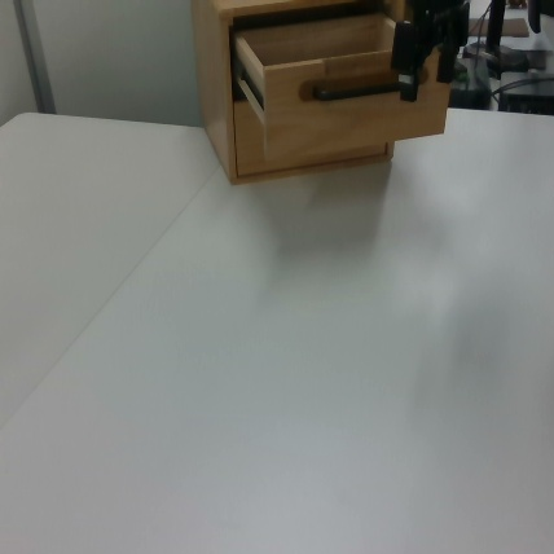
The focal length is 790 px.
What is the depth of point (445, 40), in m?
1.06
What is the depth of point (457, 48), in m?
1.08
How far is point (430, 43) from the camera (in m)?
1.01
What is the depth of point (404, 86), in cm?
104.0
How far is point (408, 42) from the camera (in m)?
0.99
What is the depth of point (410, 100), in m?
1.05
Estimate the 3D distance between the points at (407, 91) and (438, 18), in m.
0.10
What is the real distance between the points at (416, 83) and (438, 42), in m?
0.06
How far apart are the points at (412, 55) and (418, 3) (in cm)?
6.4
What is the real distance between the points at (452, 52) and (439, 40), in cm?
5.1
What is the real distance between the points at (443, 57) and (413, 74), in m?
0.10
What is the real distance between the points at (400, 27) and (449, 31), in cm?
8.7
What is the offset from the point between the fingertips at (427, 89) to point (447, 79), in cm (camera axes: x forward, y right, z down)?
2.0, 3.2, -2.0
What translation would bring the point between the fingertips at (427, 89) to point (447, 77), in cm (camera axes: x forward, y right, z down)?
1.9, 3.2, -2.3
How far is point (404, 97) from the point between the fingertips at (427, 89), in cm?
5.0
